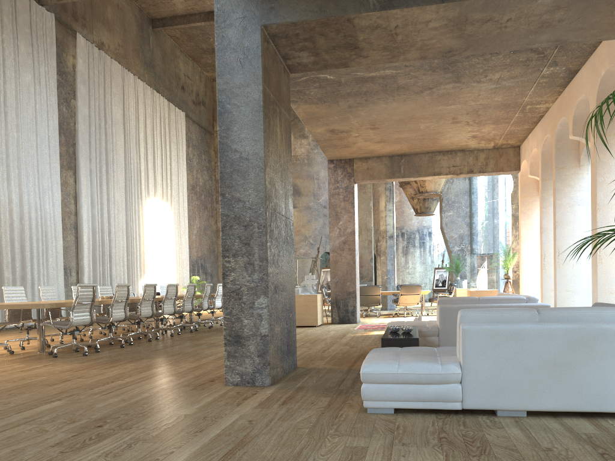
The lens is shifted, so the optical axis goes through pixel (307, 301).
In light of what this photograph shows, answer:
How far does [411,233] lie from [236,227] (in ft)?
69.8

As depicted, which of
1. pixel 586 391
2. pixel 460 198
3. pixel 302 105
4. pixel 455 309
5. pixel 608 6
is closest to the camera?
pixel 586 391

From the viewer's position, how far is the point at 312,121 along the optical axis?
371 inches

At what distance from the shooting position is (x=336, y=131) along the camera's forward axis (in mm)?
10059

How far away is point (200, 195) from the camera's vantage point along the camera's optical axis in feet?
83.0

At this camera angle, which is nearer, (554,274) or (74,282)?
(554,274)

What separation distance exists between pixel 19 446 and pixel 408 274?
23.2 meters

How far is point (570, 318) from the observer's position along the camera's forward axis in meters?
3.55

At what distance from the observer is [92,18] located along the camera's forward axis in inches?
665

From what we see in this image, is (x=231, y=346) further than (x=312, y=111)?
No

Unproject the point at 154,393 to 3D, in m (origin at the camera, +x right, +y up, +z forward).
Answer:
(-1.34, -0.80, 4.63)

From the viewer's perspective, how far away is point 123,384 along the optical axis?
5.11 meters

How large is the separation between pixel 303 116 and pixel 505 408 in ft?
23.0

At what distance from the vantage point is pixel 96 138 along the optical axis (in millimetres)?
16619

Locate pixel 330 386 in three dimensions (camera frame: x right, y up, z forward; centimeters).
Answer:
(20, -76, 477)

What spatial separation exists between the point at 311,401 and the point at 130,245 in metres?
15.8

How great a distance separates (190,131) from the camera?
24264mm

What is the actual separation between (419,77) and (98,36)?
45.6 ft

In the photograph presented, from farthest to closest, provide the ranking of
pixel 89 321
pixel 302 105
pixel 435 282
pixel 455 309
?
1. pixel 435 282
2. pixel 302 105
3. pixel 89 321
4. pixel 455 309

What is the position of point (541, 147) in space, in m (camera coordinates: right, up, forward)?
(4.29, 2.83, 9.68)

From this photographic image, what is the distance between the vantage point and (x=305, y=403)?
161 inches

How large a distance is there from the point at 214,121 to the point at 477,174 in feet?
61.4
